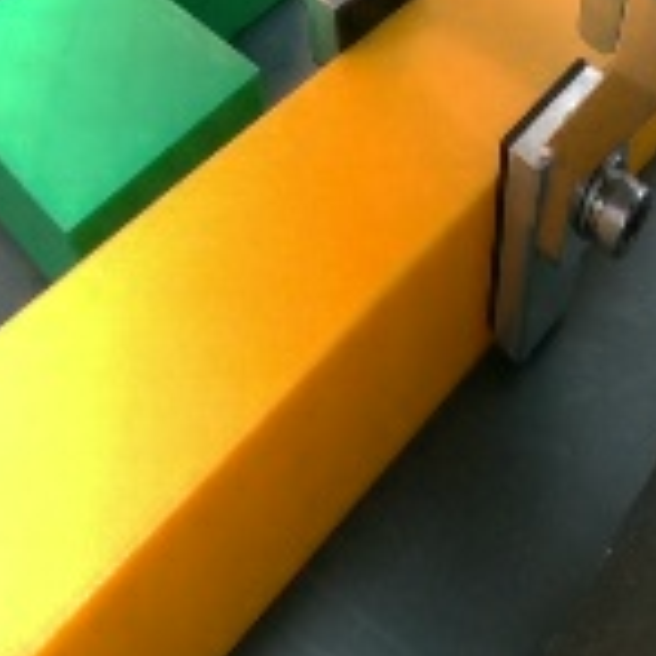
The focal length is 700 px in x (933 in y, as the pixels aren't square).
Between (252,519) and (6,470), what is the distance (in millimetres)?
32

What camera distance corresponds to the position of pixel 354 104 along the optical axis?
0.12 metres

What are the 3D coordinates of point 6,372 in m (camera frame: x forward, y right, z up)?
(0.101, -0.044, -0.005)

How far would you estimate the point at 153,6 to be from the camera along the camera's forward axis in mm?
158

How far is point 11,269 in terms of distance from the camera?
168 mm

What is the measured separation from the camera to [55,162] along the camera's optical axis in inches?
5.37

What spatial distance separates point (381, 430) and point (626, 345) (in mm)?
58

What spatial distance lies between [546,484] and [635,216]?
4.2 centimetres

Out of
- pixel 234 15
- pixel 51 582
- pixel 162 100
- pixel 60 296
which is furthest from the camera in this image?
pixel 234 15

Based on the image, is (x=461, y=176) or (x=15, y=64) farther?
(x=15, y=64)

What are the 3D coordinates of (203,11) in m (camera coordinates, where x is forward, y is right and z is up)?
(0.193, -0.032, 0.063)

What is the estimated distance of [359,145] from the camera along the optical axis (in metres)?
0.12

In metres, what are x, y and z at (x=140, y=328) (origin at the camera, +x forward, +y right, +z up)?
(0.102, -0.026, 0.000)

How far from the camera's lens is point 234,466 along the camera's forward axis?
0.09 meters

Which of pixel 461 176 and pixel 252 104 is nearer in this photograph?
pixel 461 176

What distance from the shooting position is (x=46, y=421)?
0.316 feet

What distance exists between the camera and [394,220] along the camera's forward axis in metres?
0.11

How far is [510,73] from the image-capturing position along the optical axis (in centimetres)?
12.3

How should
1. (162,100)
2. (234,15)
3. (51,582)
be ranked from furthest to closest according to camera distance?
(234,15)
(162,100)
(51,582)

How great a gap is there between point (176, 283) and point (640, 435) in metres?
0.09

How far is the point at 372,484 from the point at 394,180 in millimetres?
44

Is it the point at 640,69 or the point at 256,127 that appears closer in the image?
the point at 640,69
